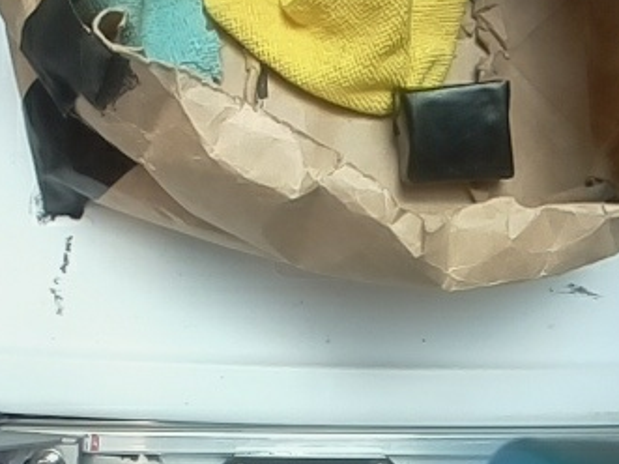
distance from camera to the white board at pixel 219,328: 269 millimetres
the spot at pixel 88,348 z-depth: 260 millimetres
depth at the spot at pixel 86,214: 268 millimetres
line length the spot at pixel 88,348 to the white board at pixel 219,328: 59 millimetres
